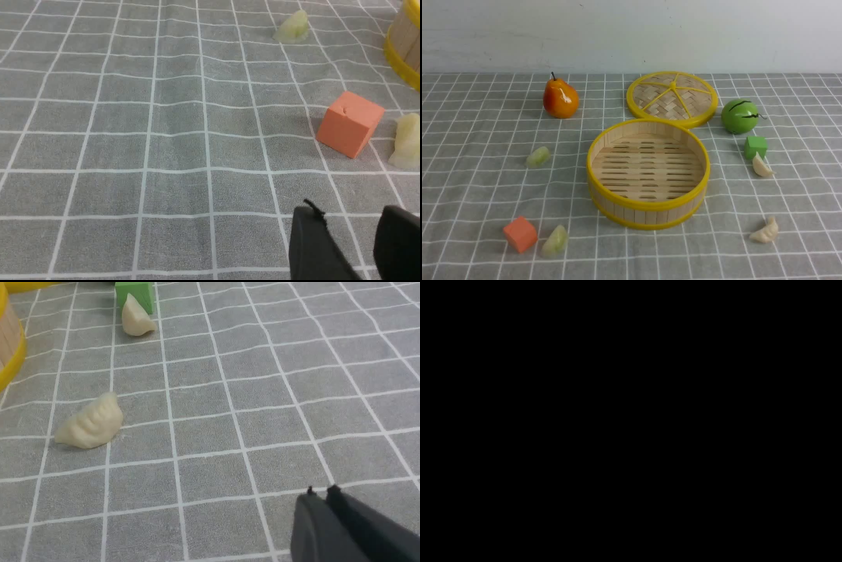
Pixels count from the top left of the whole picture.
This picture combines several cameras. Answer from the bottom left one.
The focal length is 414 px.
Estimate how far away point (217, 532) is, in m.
0.245
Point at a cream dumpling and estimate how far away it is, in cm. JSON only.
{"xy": [90, 422], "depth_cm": 30.0}
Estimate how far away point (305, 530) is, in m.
0.094
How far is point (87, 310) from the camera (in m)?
0.461
